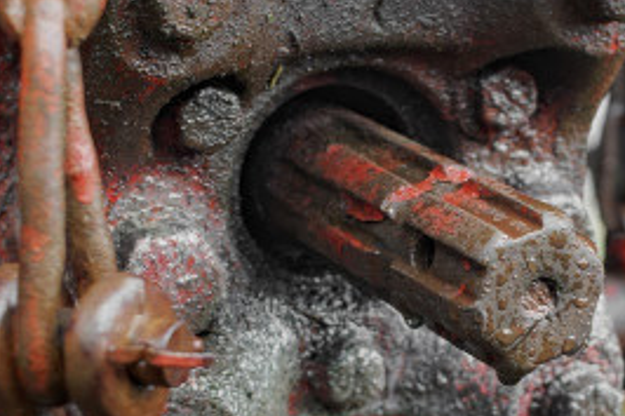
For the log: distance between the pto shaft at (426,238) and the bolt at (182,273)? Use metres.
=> 0.064
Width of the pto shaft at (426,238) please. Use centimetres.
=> 3.3
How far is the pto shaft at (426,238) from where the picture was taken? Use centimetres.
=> 48.7
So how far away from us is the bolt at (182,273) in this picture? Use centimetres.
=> 51.6
